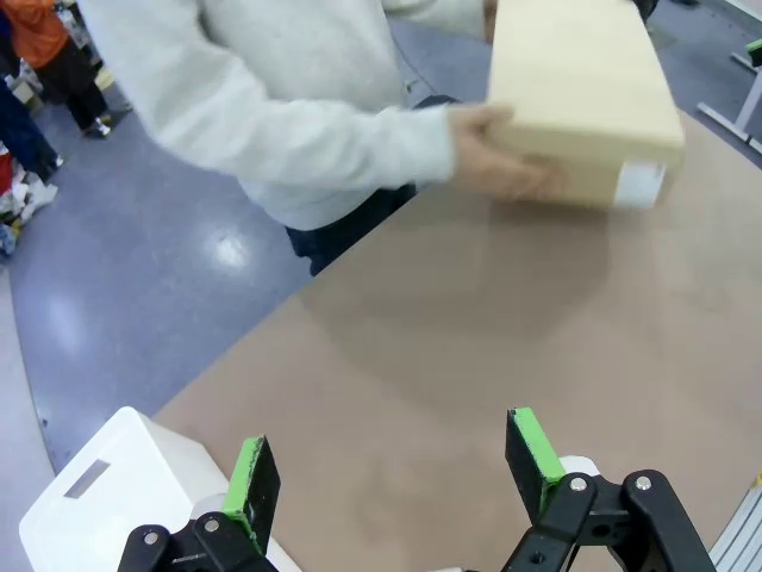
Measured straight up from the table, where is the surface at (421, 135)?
It's 17 cm up.
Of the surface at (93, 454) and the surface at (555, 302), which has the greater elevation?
It's the surface at (93, 454).
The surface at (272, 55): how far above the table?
It's 23 cm up.
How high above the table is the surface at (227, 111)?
Its height is 24 cm.
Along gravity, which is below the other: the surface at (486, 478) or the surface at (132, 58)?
It's the surface at (486, 478).
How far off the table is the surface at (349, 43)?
Its height is 19 cm.
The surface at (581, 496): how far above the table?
It's 37 cm up.
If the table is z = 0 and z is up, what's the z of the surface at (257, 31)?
It's 26 cm up.
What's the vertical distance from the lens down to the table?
It's 48 cm up.
